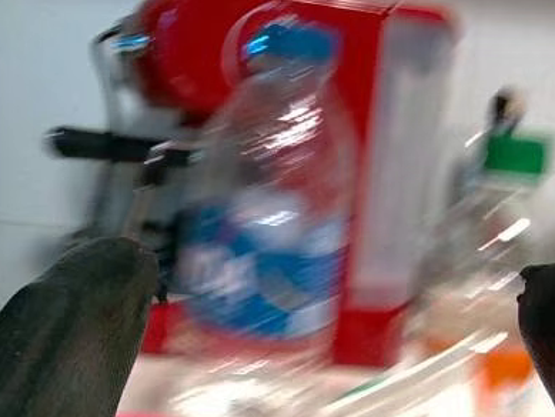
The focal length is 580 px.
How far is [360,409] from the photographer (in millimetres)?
149

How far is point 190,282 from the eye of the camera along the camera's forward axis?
0.223 meters

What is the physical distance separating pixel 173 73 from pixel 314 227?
241 millimetres

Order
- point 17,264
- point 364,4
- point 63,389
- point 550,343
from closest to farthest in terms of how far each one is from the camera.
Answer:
point 63,389
point 550,343
point 364,4
point 17,264

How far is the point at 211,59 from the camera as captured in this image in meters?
0.404

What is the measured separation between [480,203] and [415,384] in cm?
11.4

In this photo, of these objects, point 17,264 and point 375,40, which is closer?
point 375,40

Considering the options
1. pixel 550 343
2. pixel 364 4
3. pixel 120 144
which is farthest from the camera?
pixel 120 144

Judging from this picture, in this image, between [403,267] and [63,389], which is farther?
[403,267]

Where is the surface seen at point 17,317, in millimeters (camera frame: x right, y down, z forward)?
(-30, 13, 68)

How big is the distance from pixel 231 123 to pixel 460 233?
0.371 ft

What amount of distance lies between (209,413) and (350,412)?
91mm

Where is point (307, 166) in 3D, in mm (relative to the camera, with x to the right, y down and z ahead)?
(11, -15, 210)

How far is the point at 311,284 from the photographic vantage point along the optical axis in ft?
0.686

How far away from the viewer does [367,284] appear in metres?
0.429

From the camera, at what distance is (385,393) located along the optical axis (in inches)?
6.07

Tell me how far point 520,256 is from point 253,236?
0.115m

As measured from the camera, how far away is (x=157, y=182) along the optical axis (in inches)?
17.46

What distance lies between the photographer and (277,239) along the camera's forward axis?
0.205 m

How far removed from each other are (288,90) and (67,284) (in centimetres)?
15.5

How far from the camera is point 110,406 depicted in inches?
3.38

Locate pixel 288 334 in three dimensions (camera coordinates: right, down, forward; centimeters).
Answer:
(0.4, 4.6, 21.1)

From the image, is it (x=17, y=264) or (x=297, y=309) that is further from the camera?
(x=17, y=264)
